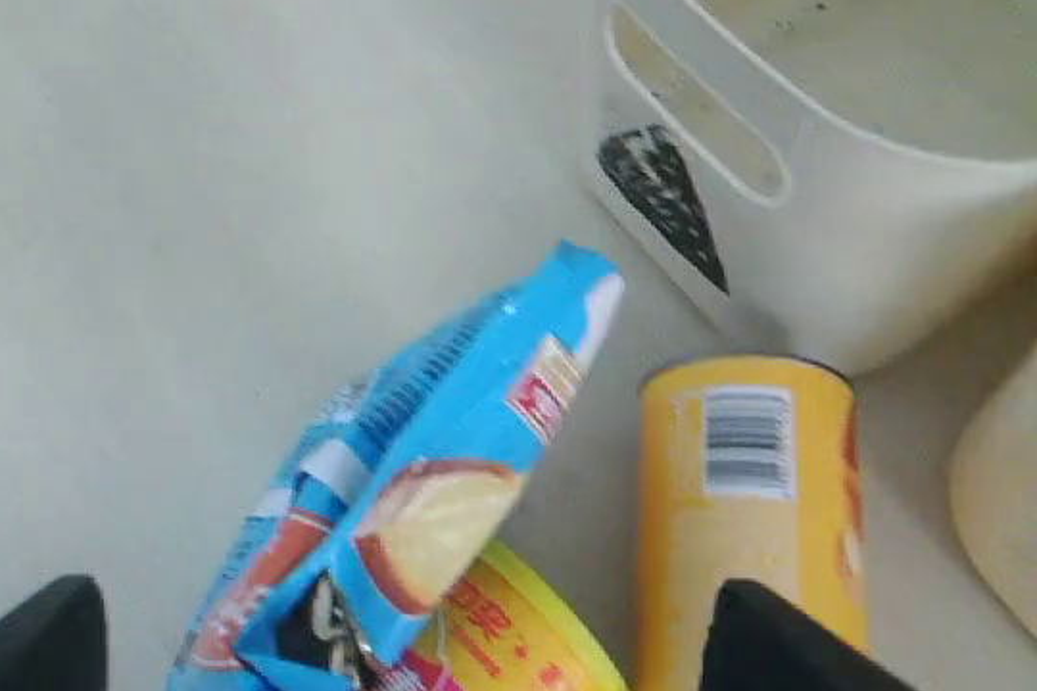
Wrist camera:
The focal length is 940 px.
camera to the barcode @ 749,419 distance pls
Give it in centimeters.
Its depth is about 28.4 cm.
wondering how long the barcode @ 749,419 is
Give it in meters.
That's around 0.034 m.
